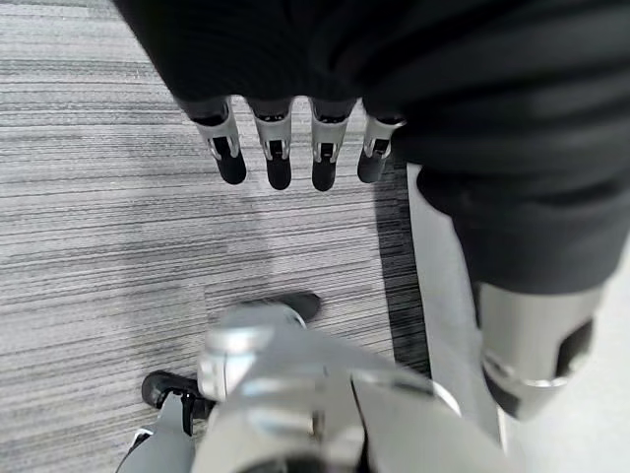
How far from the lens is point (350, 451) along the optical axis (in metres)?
0.11

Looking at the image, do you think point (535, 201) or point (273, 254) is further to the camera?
point (273, 254)

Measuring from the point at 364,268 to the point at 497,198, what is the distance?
58.5cm

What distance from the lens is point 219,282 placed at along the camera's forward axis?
56.4 centimetres

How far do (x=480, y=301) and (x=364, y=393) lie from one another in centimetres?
7.8

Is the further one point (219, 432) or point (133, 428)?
point (133, 428)

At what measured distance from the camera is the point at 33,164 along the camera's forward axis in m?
0.49

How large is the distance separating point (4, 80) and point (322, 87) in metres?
0.69

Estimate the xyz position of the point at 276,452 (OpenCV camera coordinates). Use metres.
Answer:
(-0.016, 0.071, 0.110)

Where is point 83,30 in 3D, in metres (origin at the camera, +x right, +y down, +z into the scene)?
(-0.396, -0.373, 0.509)

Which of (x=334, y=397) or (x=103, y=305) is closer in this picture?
(x=334, y=397)

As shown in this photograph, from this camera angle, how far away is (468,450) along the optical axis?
0.362 feet

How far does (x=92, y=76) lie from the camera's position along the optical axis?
513 millimetres

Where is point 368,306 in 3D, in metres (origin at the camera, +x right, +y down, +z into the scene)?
(0.099, 0.111, 0.646)

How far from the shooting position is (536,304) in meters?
0.06

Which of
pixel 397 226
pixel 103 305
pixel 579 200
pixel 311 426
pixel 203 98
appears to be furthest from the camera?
pixel 397 226

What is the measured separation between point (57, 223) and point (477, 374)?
700mm

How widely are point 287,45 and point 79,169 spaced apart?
0.60 m

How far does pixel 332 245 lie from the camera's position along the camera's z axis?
0.62 m

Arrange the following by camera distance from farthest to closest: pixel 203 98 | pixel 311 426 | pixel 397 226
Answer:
pixel 397 226, pixel 311 426, pixel 203 98

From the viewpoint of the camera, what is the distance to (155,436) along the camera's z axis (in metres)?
0.38

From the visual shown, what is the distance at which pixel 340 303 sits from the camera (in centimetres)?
62.8

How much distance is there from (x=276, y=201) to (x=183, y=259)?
198 mm
